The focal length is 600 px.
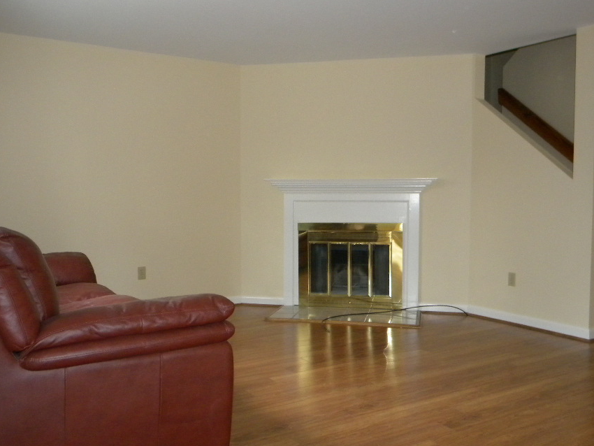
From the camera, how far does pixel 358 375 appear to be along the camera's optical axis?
347 centimetres

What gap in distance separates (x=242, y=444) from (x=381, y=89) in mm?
3578

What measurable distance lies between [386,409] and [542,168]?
2.58 metres

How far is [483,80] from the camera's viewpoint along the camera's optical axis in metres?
5.12

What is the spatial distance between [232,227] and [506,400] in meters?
3.13

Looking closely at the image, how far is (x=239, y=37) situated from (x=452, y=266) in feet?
8.64

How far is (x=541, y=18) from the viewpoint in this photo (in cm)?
406

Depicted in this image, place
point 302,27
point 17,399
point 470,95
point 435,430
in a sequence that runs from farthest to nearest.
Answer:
1. point 470,95
2. point 302,27
3. point 435,430
4. point 17,399

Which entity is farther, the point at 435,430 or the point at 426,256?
the point at 426,256

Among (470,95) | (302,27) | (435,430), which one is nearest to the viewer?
(435,430)

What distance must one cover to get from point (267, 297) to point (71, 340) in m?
3.72

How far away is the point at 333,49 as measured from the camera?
491 cm

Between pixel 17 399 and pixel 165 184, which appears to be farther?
pixel 165 184

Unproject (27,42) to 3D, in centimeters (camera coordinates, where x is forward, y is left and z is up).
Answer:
(453, 203, 136)

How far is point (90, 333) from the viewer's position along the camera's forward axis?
1931mm

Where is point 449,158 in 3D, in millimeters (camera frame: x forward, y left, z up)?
(5168, -1327, 561)

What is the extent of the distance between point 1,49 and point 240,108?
6.56 ft

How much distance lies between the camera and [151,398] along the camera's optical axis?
2.03 m

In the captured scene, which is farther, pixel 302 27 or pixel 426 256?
pixel 426 256

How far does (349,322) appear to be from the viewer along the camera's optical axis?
4802mm

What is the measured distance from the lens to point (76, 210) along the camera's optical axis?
4761 mm

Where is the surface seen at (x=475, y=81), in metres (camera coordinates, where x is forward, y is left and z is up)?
(5.08, -1.52, 1.21)

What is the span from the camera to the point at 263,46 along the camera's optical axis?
4.80 m
